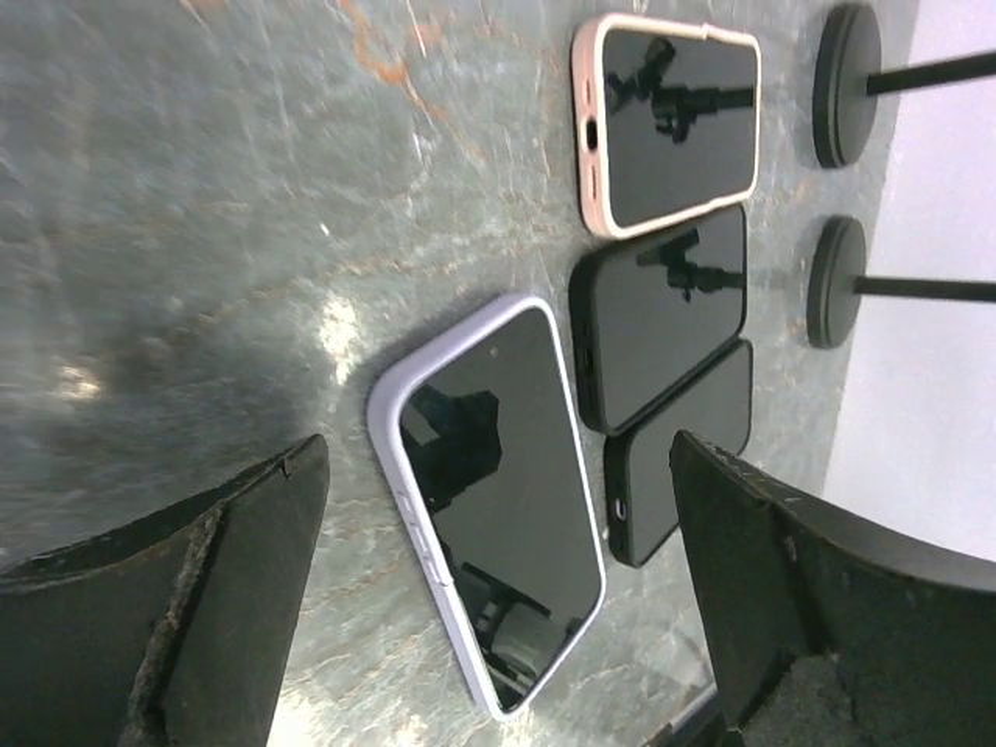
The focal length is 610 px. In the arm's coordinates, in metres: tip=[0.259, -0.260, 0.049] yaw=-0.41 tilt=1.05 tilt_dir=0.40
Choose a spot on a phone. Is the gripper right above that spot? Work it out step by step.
Phone: pixel (498, 498)
Going straight down, the gripper lands at: (414, 429)
Error right in the picture ≈ 0.036 m
Error up in the picture ≈ -0.032 m
Picture right, in the arm's axes = (cos(yaw), sin(yaw)) = (cos(-0.41), sin(-0.41)) = (0.917, -0.399)
Picture up, in the arm's axes = (-sin(yaw), cos(yaw)) = (0.399, 0.917)
Move = error right × picture right + error up × picture up = 0.036 × (0.917, -0.399) + (-0.032) × (0.399, 0.917) = (0.020, -0.044) m
New position = tip + move = (0.259, -0.260) + (0.020, -0.044) = (0.279, -0.304) m
Distance to move = √(0.020² + (-0.044)²) = 0.048 m
Lined up (within 0.02 m)? 0.048 ≥ 0.02, so no
